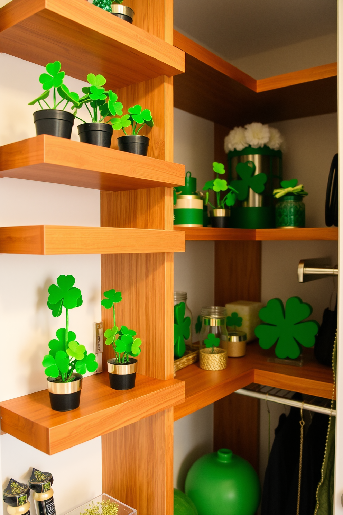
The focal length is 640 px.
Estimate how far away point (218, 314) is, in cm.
219.8
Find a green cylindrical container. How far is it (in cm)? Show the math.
Position in the image: (256, 200)
Opposite edges: (253, 228), (261, 146)
Apparent size = sqrt((261 - 253)**2 + (228 - 146)**2) = 82 px
Real size ~ 29.4 cm
Distance from the camera = focal length * real size / apparent size = 640 * 29.4 / 82 = 229.5 cm
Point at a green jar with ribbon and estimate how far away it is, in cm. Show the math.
Position in the image: (188, 204)
Opposite edges: (187, 171), (188, 226)
Apparent size = sqrt((188 - 187)**2 + (226 - 171)**2) = 55 px
Real size ~ 17.7 cm
Distance from the camera = focal length * real size / apparent size = 640 * 17.7 / 55 = 206.0 cm
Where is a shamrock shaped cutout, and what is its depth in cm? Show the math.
Position in the image: (286, 327)
Opposite edges: (258, 315), (315, 335)
Apparent size = sqrt((315 - 258)**2 + (335 - 315)**2) = 60 px
Real size ~ 20.6 cm
Distance from the camera = focal length * real size / apparent size = 640 * 20.6 / 60 = 219.7 cm
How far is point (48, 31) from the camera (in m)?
1.534
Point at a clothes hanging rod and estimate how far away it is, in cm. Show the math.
Position in the image: (286, 401)
Opposite edges: (236, 390), (334, 413)
Apparent size = sqrt((334 - 236)**2 + (413 - 390)**2) = 101 px
Real size ~ 33.1 cm
Distance from the camera = focal length * real size / apparent size = 640 * 33.1 / 101 = 209.7 cm
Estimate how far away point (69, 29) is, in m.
1.528
